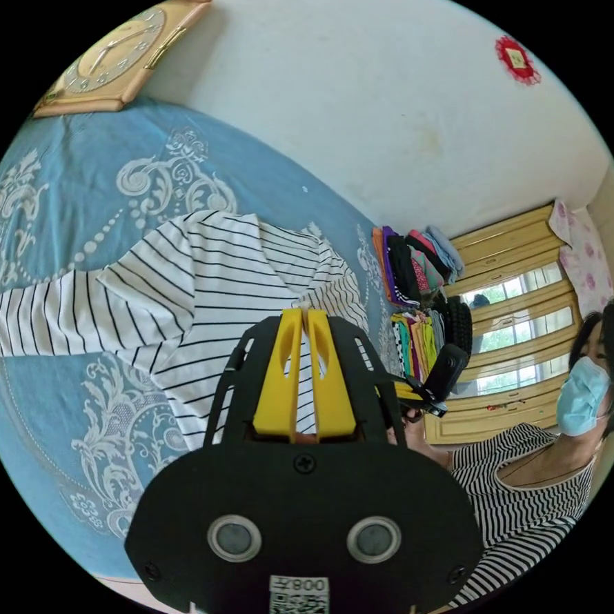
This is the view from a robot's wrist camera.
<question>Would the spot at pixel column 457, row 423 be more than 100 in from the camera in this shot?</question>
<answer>No</answer>
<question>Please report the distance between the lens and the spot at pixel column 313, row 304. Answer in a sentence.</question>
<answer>I'd say 20.2 in.</answer>
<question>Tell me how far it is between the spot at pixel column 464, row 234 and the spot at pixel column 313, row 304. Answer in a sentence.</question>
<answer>That's roughly 73.7 in.</answer>
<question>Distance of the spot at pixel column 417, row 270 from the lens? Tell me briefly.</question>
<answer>50.3 in.</answer>
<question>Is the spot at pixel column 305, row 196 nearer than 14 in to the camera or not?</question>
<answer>No</answer>
